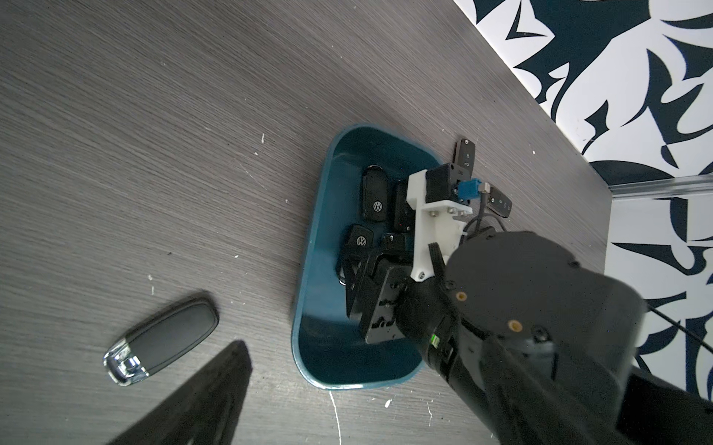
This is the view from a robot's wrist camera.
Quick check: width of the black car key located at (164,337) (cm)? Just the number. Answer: 3.9
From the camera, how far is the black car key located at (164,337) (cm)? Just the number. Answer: 21.1
